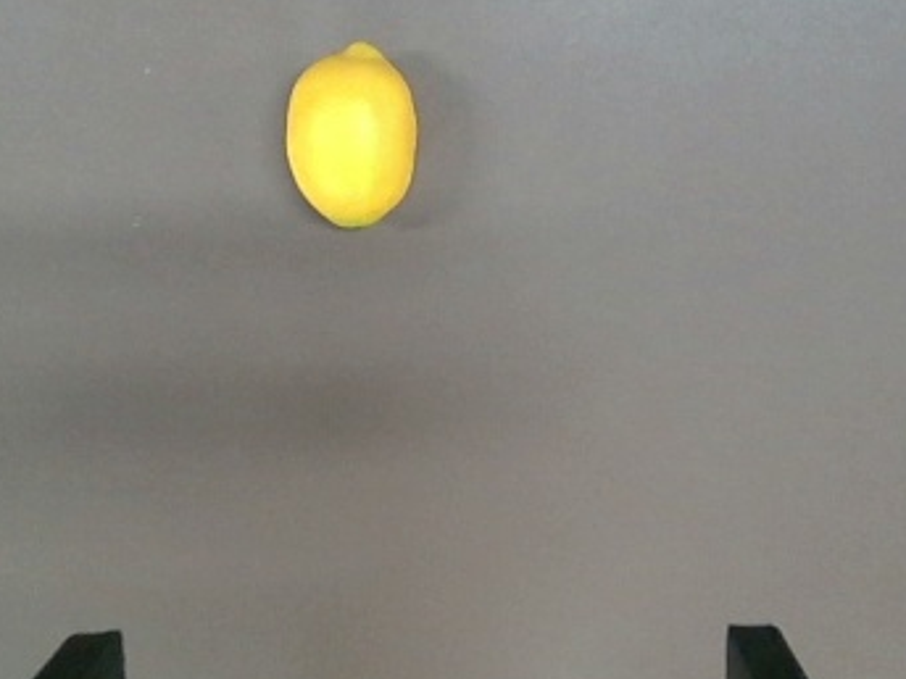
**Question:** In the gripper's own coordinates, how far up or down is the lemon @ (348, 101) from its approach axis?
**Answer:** Up 105 millimeters.

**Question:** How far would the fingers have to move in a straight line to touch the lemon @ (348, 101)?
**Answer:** 362 millimeters.

